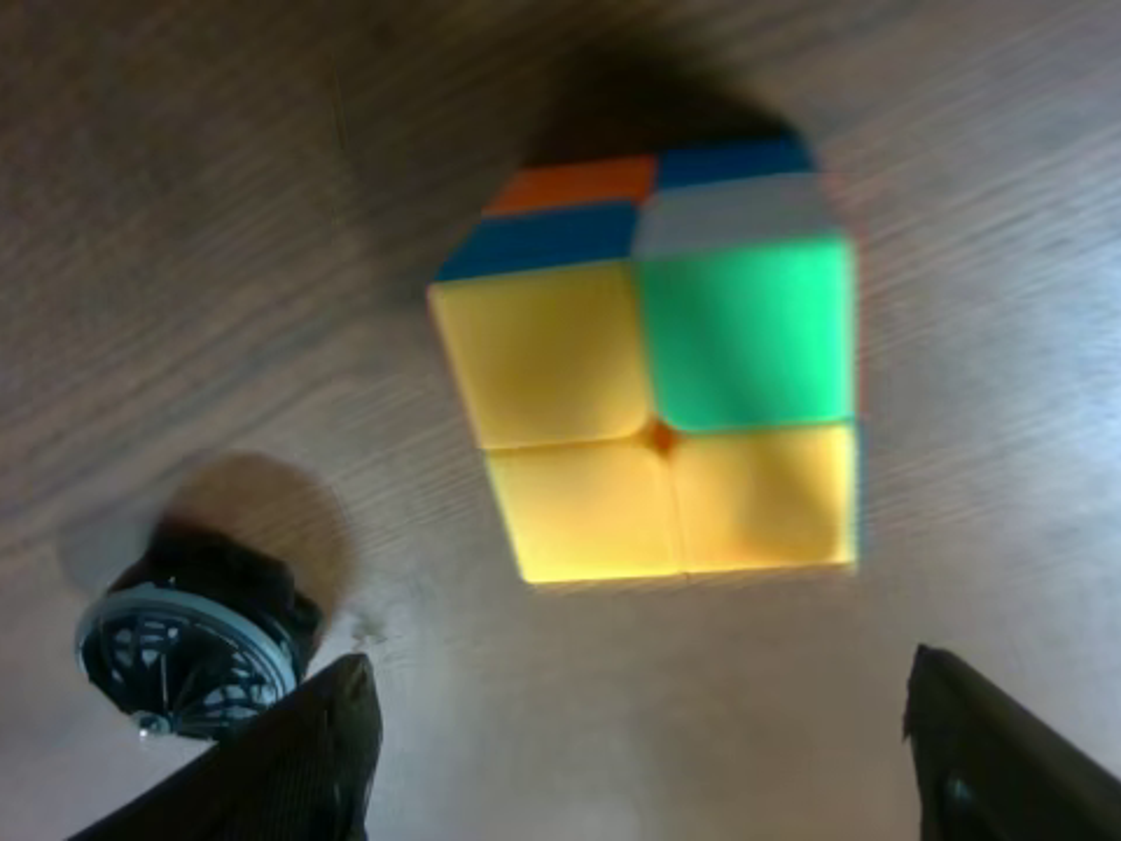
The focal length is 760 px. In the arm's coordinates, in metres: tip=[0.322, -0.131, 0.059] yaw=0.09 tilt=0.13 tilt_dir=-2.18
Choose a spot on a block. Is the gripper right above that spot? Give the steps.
Block: at (767, 482)
Spot straight below the gripper: (634, 589)
Gap right in the image ≈ 0.017 m
Gap up in the image ≈ 0.022 m
Image right, in the arm's axes = (cos(yaw), sin(yaw)) = (cos(0.09), sin(0.09)) = (0.996, 0.090)
Image up, in the arm's axes = (-sin(yaw), cos(yaw)) = (-0.090, 0.996)
Move = gap right × image right + gap up × image up = 0.017 × (0.996, 0.090) + 0.022 × (-0.090, 0.996) = (0.015, 0.023) m
New position = tip + move = (0.322, -0.131) + (0.015, 0.023) = (0.337, -0.108) m
Length of the move = √(0.015² + 0.023²) = 0.027 m
Lined up (within 0.02 m)? 0.027 ≥ 0.02, so no
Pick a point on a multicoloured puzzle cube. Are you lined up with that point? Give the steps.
Multicoloured puzzle cube: at (643, 290)
Spot straight below the gripper: (634, 589)
Gap right in the image ≈ 0.001 m
Gap up in the image ≈ 0.047 m
Image right, in the arm's axes = (cos(yaw), sin(yaw)) = (cos(0.09), sin(0.09)) = (0.996, 0.090)
Image up, in the arm's axes = (-sin(yaw), cos(yaw)) = (-0.090, 0.996)
Move = gap right × image right + gap up × image up = 0.001 × (0.996, 0.090) + 0.047 × (-0.090, 0.996) = (-0.003, 0.047) m
New position = tip + move = (0.322, -0.131) + (-0.003, 0.047) = (0.319, -0.084) m
Length of the move = √((-0.003)² + 0.047²) = 0.047 m
Lined up (within 0.02 m)? 0.047 ≥ 0.02, so no
